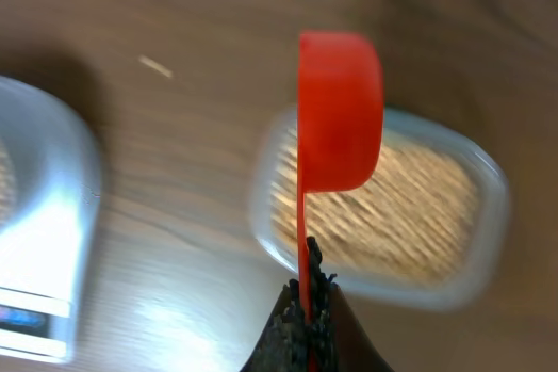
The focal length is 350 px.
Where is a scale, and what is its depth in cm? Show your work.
Location: (26, 265)
Edge pixels: (32, 87), (32, 359)
Apparent size = 359 - 87 = 272 px
Real size: about 22.2 cm
Distance from the camera = focal length * real size / apparent size = 350 * 22.2 / 272 = 28.6 cm
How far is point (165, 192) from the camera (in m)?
0.294
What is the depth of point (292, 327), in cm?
7.4
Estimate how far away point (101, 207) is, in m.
0.293
